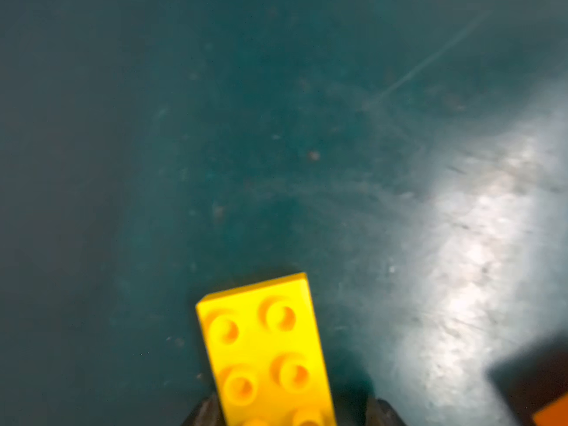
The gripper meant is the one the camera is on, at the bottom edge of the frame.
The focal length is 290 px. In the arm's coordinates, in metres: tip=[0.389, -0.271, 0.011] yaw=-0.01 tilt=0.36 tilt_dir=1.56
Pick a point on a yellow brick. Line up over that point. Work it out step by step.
Yellow brick: at (271, 392)
Going straight down, the gripper lands at: (296, 419)
Offset right in the picture ≈ -0.007 m
Offset up in the picture ≈ 0.015 m
Picture right, in the arm's axes = (cos(yaw), sin(yaw)) = (cos(-0.01), sin(-0.01)) = (1.000, -0.010)
Picture up, in the arm's axes = (-sin(yaw), cos(yaw)) = (0.010, 1.000)
Move = offset right × picture right + offset up × picture up = -0.007 × (1.000, -0.010) + 0.015 × (0.010, 1.000) = (-0.007, 0.015) m
Goal = tip + move = (0.389, -0.271) + (-0.007, 0.015) = (0.382, -0.256) m
Distance to move = √((-0.007)² + 0.015²) = 0.017 m
Lined up already (within 0.02 m)? 0.017 < 0.02, so yes
